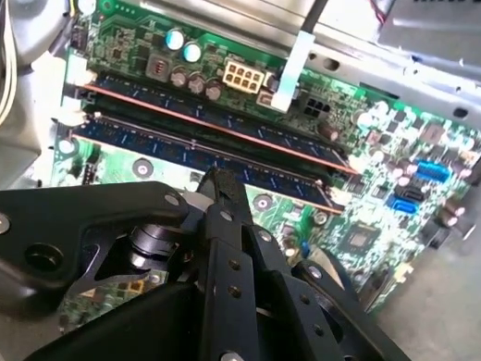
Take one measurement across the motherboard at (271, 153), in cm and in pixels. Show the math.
True span ~ 24.7 cm
Edge pixels: (66, 73), (470, 231)
Span in pixels = sqrt((470 - 66)**2 + (231 - 73)**2) = 434 px
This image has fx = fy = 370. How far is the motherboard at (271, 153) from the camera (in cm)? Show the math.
Depth = focal length * true span / span in pixels = 370 * 24.7 / 434 = 21.1 cm
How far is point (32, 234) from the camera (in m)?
0.071
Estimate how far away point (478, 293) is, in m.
0.205
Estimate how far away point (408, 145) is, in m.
0.210
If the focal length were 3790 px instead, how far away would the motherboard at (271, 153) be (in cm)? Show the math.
Depth = focal length * true span / span in pixels = 3790 * 24.7 / 434 = 215.7 cm
